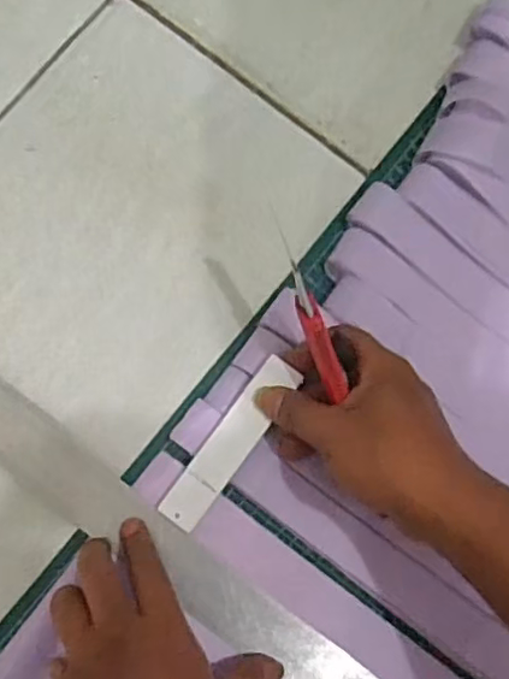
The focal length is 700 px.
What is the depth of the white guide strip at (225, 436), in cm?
41.8
